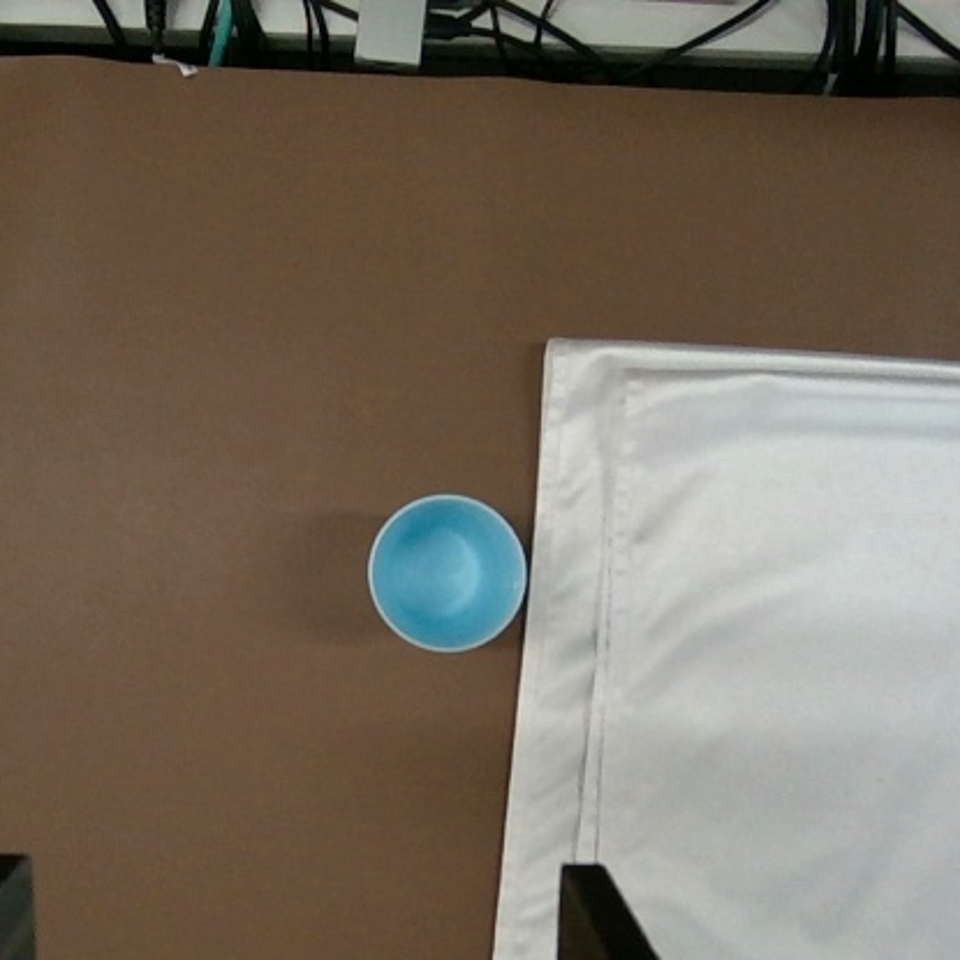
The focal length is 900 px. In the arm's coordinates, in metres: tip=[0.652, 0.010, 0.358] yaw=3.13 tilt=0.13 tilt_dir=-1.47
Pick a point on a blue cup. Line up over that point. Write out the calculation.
Blue cup: at (447, 565)
Where the gripper would land: (348, 695)
Offset right in the picture ≈ 0.058 m
Offset up in the picture ≈ 0.074 m
Picture right, in the arm's axes = (cos(yaw), sin(yaw)) = (cos(3.13), sin(3.13)) = (-1.000, 0.012)
Picture up, in the arm's axes = (-sin(yaw), cos(yaw)) = (-0.012, -1.000)
Move = offset right × picture right + offset up × picture up = 0.058 × (-1.000, 0.012) + 0.074 × (-0.012, -1.000) = (-0.059, -0.073) m
Goal = tip + move = (0.652, 0.010) + (-0.059, -0.073) = (0.593, -0.063) m
Distance to move = √((-0.059)² + (-0.073)²) = 0.094 m
Lined up to begin with (within 0.02 m)? 0.094 ≥ 0.02, so no
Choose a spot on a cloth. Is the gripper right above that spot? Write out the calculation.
Cloth: at (801, 711)
Where the gripper would land: (348, 695)
Offset right in the picture ≈ 0.262 m
Offset up in the picture ≈ -0.015 m
Picture right, in the arm's axes = (cos(yaw), sin(yaw)) = (cos(3.13), sin(3.13)) = (-1.000, 0.012)
Picture up, in the arm's axes = (-sin(yaw), cos(yaw)) = (-0.012, -1.000)
Move = offset right × picture right + offset up × picture up = 0.262 × (-1.000, 0.012) + (-0.015) × (-0.012, -1.000) = (-0.262, 0.018) m
Goal = tip + move = (0.652, 0.010) + (-0.262, 0.018) = (0.390, 0.028) m
Distance to move = √((-0.262)² + 0.018²) = 0.263 m
Lined up (within 0.02 m)? 0.263 ≥ 0.02, so no
